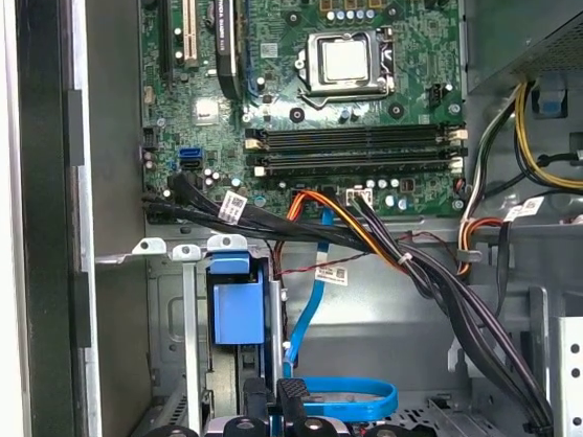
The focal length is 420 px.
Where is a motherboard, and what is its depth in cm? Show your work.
Position in the image: (284, 87)
Edges: (142, 99), (462, 99)
Size in pixels = 462 - 142 = 320 px
True size ≈ 24.5 cm
Distance = focal length * true size / size in pixels = 420 * 24.5 / 320 = 32.2 cm
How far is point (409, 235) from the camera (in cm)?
32.0
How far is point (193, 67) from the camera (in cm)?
32.2
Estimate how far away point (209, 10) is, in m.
0.318
